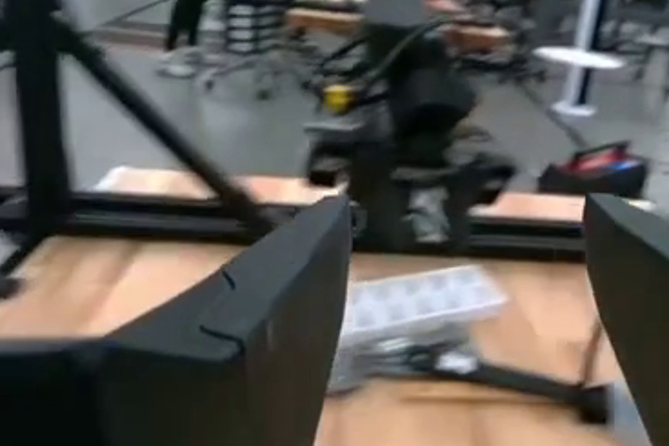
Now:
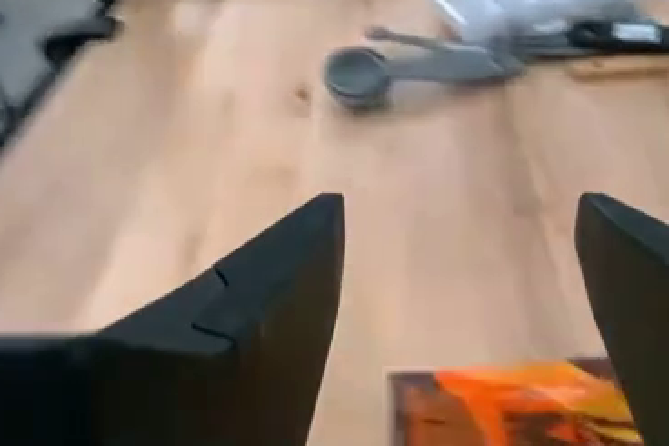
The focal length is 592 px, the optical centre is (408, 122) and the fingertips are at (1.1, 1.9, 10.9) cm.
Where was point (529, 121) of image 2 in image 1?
[356, 438]
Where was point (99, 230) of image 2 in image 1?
out of view
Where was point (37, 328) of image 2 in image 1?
out of view
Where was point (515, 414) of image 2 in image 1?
out of view
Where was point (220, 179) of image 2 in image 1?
out of view
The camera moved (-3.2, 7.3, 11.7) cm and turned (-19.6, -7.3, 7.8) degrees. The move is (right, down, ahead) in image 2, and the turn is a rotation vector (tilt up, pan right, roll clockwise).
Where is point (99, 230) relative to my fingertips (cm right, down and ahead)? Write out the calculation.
Match in image 1: out of view, so can't triangulate
Estimated depth ≈ 30.3 cm
Right of the camera ≈ -16.0 cm
Down from the camera ≈ 5.6 cm
Offset = (right, down, depth) − fingertips = (-16.0, 5.6, 30.3) − (1.1, 1.9, 10.9) = (-17.1, 3.7, 19.4) cm
Would the fingertips close on that exact spot? no
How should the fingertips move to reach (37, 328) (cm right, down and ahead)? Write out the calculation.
Match in image 1: out of view, so can't triangulate
Estimated depth ≈ 25.9 cm
Right of the camera ≈ -16.4 cm
Down from the camera ≈ 9.1 cm
Offset = (right, down, depth) − fingertips = (-16.4, 9.1, 25.9) − (1.1, 1.9, 10.9) = (-17.5, 7.2, 15.0) cm
Would the fingertips close on that exact spot? no
